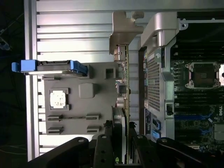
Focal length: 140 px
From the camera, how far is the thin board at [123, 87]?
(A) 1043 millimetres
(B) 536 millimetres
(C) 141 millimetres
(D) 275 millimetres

C

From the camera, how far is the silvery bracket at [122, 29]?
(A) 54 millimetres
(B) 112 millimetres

B

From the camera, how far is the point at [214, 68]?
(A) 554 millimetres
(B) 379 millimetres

B

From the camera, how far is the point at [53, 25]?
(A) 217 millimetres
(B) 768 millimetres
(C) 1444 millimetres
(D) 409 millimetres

D

